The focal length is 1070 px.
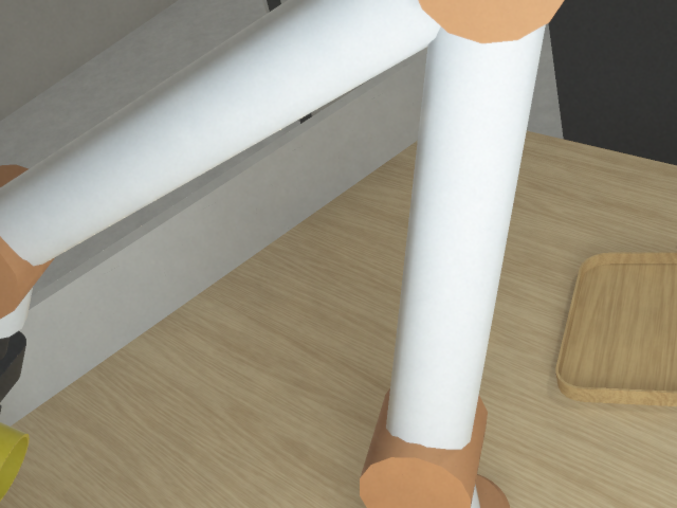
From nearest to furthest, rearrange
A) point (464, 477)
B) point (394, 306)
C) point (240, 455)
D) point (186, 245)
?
point (464, 477)
point (240, 455)
point (394, 306)
point (186, 245)

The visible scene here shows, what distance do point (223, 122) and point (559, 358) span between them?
458mm

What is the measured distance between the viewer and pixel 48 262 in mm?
782

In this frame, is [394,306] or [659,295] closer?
[659,295]

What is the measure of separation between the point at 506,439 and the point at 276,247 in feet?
1.43

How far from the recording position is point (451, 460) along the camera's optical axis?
72.2cm

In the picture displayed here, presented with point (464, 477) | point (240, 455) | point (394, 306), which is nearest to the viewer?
point (464, 477)

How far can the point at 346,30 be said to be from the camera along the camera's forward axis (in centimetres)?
56.1

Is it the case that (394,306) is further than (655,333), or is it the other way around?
(394,306)

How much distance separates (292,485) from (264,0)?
4.774 ft

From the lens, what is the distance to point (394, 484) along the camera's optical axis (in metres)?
0.73

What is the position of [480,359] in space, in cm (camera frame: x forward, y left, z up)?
(69.1, -9.2, -6.8)

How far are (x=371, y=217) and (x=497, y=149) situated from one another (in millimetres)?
672

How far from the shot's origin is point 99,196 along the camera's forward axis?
0.68 metres

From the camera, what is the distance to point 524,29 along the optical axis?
51.9cm

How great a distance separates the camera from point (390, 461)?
0.72 m

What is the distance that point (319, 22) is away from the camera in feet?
1.86

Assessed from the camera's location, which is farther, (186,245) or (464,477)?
(186,245)

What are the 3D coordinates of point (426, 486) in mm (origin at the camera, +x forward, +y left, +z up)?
(727, -60, -158)

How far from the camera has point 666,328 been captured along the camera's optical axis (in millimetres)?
970

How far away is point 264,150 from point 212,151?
593 mm

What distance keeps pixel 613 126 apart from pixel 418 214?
100.7cm

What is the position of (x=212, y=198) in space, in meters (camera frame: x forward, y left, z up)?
(1.178, 0.139, 0.061)
